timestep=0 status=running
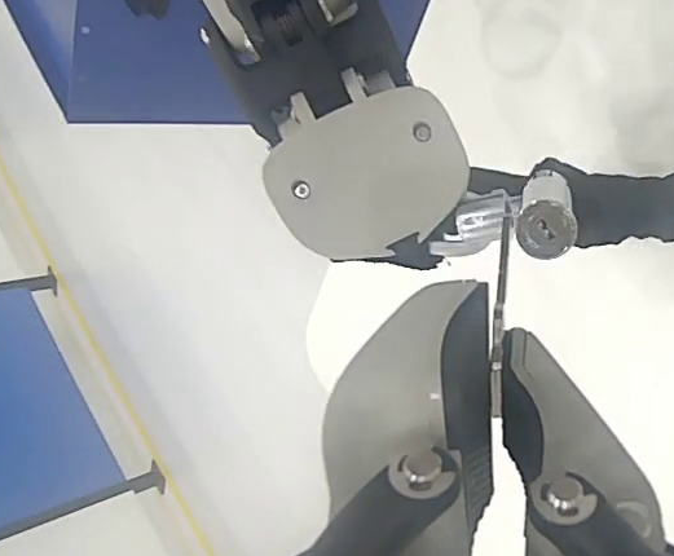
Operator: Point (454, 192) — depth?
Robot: 0.19 m
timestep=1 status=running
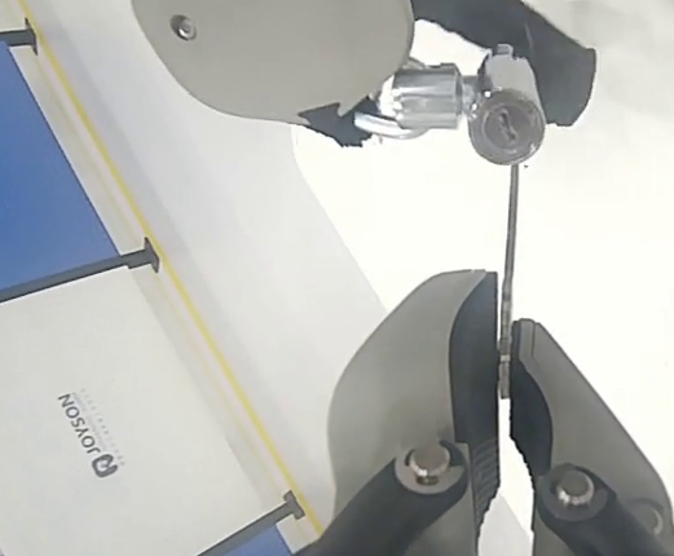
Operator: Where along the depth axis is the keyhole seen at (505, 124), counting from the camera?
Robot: 0.15 m
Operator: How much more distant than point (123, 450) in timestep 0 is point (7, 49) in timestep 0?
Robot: 0.56 m
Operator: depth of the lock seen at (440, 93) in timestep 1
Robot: 0.16 m
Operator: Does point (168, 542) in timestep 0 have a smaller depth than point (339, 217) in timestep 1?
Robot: no
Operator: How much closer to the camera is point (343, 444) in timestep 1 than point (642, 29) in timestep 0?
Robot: 0.27 m
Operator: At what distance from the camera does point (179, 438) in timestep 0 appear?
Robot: 3.14 m
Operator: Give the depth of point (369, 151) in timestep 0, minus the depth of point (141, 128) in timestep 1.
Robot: -2.89 m
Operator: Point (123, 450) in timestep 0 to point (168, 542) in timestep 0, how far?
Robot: 0.57 m
